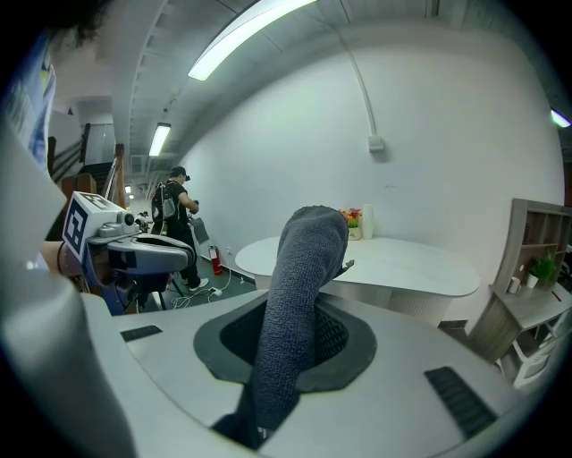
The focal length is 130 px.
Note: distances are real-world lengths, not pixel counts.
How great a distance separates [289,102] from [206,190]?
168.7cm

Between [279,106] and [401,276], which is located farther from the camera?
[279,106]

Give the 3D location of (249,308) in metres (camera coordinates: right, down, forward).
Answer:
(-0.022, 0.048, 0.072)

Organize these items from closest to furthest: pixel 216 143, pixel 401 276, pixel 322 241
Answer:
pixel 322 241, pixel 401 276, pixel 216 143

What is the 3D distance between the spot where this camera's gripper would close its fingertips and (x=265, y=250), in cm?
71.9

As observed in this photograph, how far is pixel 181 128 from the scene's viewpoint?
1781 millimetres

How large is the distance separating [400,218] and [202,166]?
8.291ft

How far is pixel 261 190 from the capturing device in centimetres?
126.1

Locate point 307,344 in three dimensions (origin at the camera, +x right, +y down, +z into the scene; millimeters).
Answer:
(13, 77, 72)

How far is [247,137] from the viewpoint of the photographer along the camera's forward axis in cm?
120.8

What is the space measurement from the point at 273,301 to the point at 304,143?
108.8 cm

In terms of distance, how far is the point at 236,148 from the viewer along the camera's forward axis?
133.0cm

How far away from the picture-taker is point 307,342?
0.073m

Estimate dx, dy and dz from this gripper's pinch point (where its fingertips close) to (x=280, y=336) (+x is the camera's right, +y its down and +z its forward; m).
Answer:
(0.002, 0.015, -0.035)

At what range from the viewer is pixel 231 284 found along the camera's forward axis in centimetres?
174.4

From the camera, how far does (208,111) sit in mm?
1511

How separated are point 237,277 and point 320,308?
2.086 metres

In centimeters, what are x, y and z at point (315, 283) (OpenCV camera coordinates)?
(1.8, 3.6, 8.4)

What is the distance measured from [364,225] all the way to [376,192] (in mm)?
225

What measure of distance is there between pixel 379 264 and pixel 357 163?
2.059 feet

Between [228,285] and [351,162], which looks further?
[228,285]

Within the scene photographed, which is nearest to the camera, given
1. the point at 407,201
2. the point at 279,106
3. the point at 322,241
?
the point at 322,241

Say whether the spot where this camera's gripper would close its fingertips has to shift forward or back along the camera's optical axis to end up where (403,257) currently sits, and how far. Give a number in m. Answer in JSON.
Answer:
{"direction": "forward", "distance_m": 0.395}

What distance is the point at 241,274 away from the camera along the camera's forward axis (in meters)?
1.827

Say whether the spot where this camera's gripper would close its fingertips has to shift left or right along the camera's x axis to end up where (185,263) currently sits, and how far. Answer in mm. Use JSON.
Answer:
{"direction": "left", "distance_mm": 116}

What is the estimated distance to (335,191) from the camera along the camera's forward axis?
0.888m
